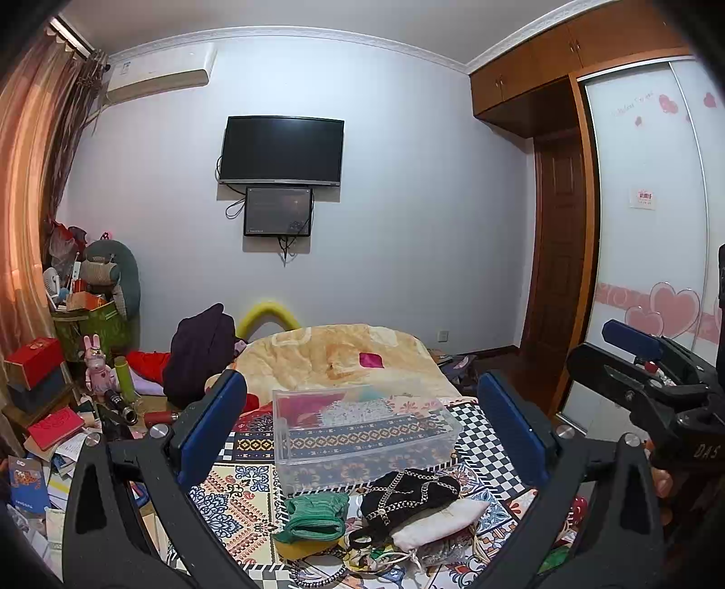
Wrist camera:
The camera sees the spot at pixel <274, 121> at a depth of 1.38 meters.
Between the spot at pixel <342, 244> and the spot at pixel <442, 486>, the nearer to the camera turns out to be the spot at pixel <442, 486>.
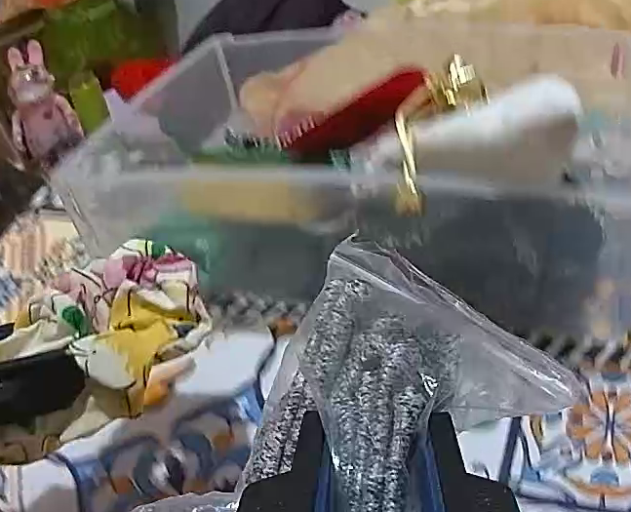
The camera sees the spot at pixel <117, 31> at a depth of 1.66 meters.
Between the spot at pixel <605, 34> and the spot at pixel <61, 305>, the nearer to the camera turns out to be the spot at pixel <61, 305>.
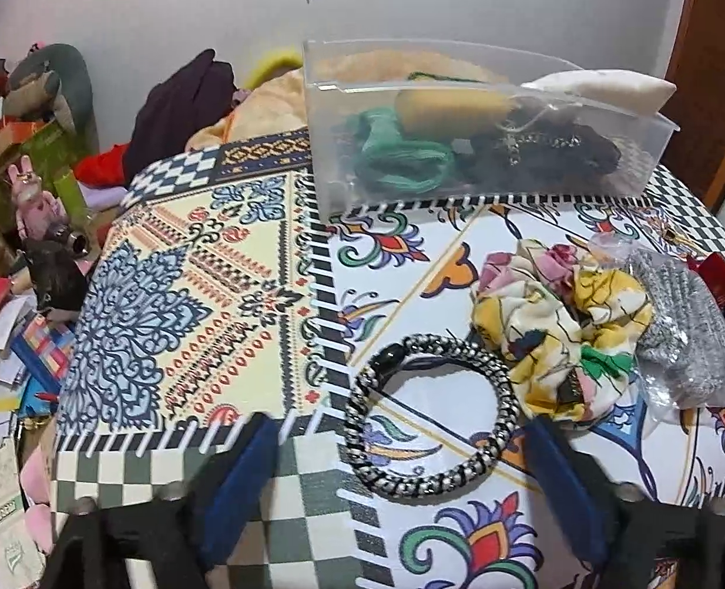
The camera sees the spot at pixel <308, 423> at a depth of 0.12 meters.
Between the spot at pixel <205, 309> and the spot at pixel <370, 377>, the nearer to the camera turns out to be the spot at pixel <370, 377>.
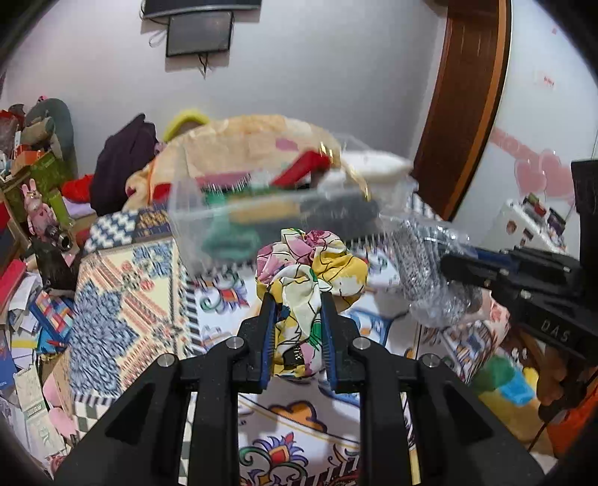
The camera sees the spot at pixel <183, 125> at a depth of 1.24 meters.
Between the spot at pixel <430, 95> and the spot at pixel <482, 343>, the nearer to the camera turns out to be the spot at pixel <482, 343>.
